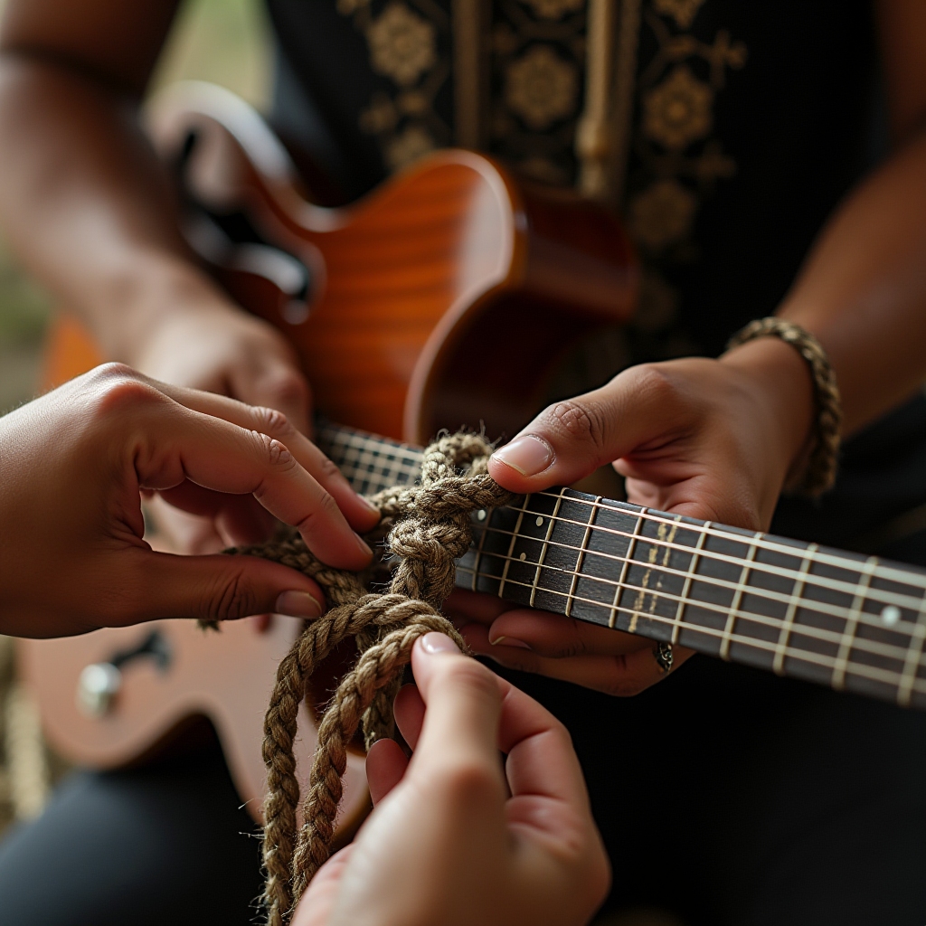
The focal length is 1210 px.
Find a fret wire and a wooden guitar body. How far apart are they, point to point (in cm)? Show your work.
Fret wire: at (791, 615), depth ≈ 39.5 cm
Wooden guitar body: at (371, 362), depth ≈ 64.5 cm
Offset across the image ≈ 18.8 cm
Depth offset = 64.5 − 39.5 = 25.0 cm
Straight-line distance = √(offset across the image² + depth offset²) = √(18.8² + 25.0²) = 31.3 cm
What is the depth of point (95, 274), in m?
0.695
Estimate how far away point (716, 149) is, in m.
0.657
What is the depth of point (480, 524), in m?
0.466
